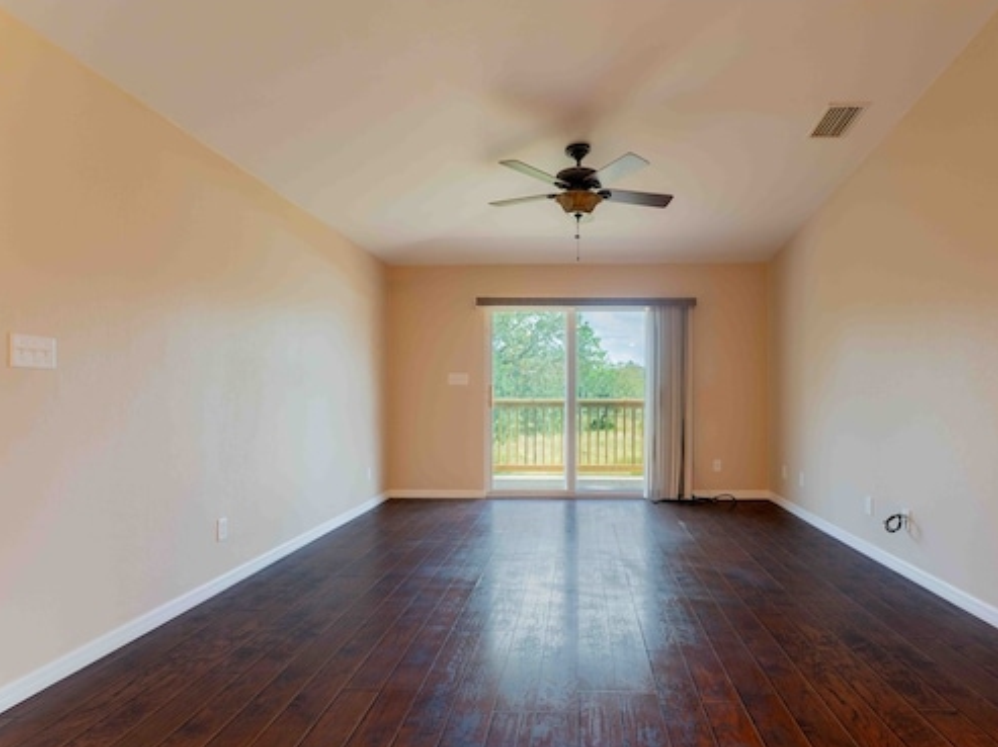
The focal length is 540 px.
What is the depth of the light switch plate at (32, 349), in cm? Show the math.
Opposite edges: (8, 351), (57, 351)
Physical span: about 17.1 cm
Span in pixels = 57 - 8 = 49 px
Depth = focal length * physical span / span in pixels = 540 * 17.1 / 49 = 188.4 cm
